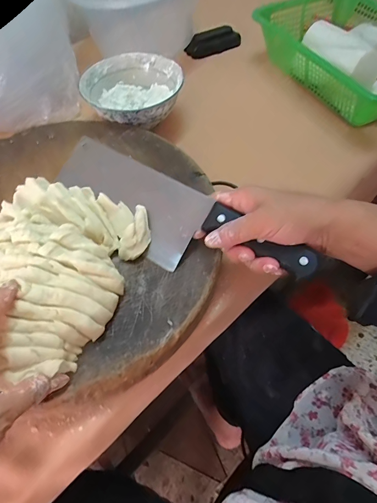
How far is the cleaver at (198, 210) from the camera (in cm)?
32.6
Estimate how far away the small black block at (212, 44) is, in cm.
60.9
